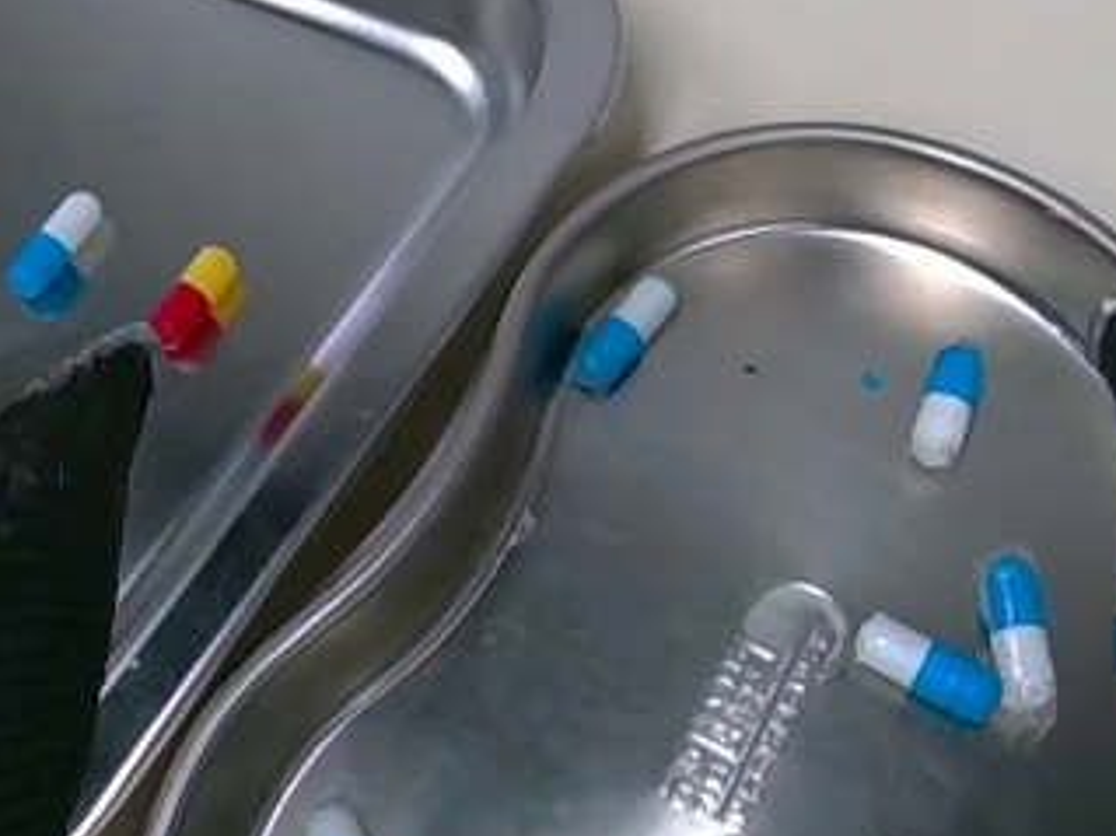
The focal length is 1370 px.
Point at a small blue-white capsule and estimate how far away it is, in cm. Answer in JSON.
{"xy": [641, 316], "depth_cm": 21.2}
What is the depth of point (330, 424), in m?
0.19
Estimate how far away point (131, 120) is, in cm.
26.4
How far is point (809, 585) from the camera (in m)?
0.19
